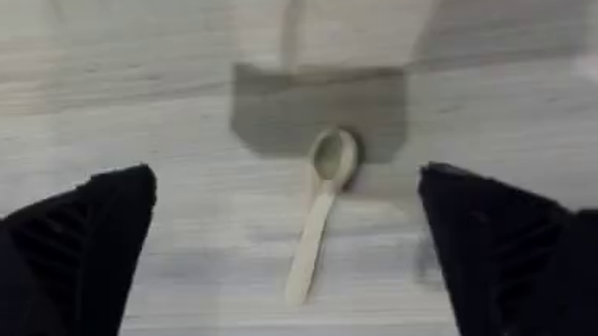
If I'm looking through this camera, how far away is the wooden spoon near 321,212 (centimetres)? Roughly is fine. Leave out the unit.
Answer: 33
how far is it the point at 358,269 to the point at 126,325
Answer in centimetres. Roughly is fine. Leave out the unit.
Answer: 16
The point at 318,171 — depth (centimetres)? Roughly is fine. Leave out the unit.
Answer: 32
If I'm looking through this camera, how far away is the point at 126,325 (centimetres)? Roughly is fine. Leave out the unit.
Answer: 38
From the point at 318,171, how far is the point at 498,27 (centimetres)? Roughly is fine. Leave out the unit.
Answer: 12
